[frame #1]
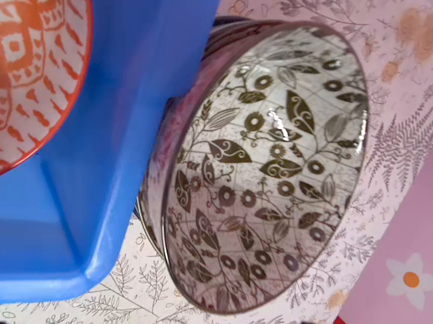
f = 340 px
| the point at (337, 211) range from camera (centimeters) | 19.1 |
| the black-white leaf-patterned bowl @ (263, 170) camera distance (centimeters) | 20.3 |
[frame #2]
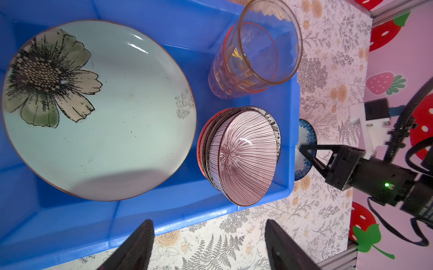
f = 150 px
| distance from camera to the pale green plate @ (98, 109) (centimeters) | 18.9 |
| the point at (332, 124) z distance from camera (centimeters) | 43.2 |
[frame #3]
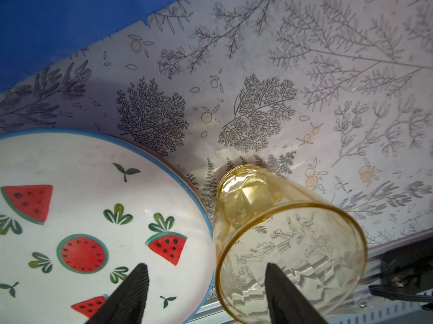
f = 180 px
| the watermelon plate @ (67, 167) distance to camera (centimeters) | 12.2 |
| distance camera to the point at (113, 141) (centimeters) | 11.0 |
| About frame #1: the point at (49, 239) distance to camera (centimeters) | 12.6 |
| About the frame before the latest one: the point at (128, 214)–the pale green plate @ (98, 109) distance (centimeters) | 12.7 |
